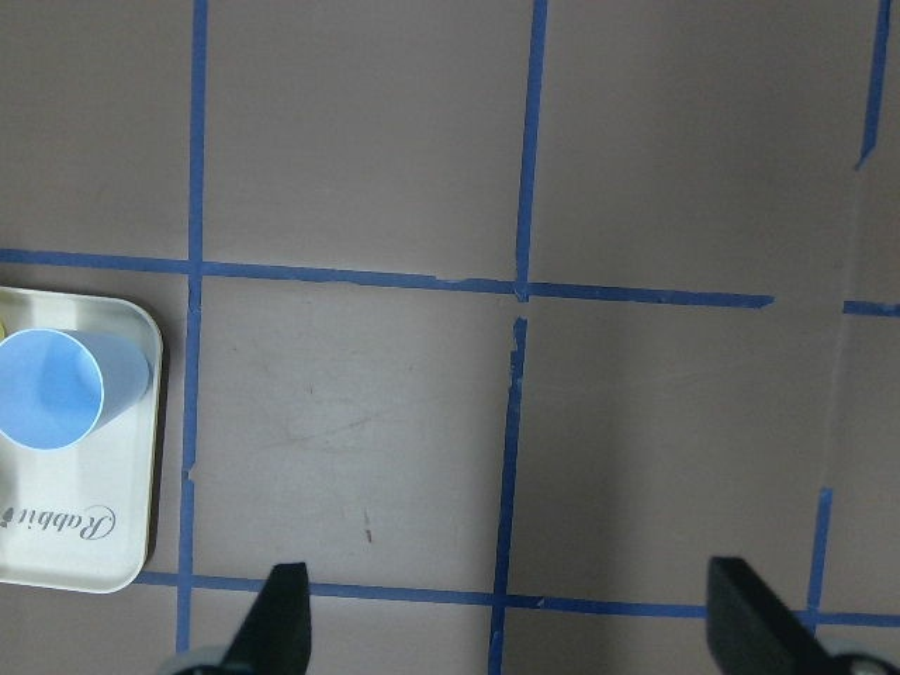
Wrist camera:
Q: Are my finger tips less than 100 centimetres off from the light blue cup at (55, 390)? True or false?
A: True
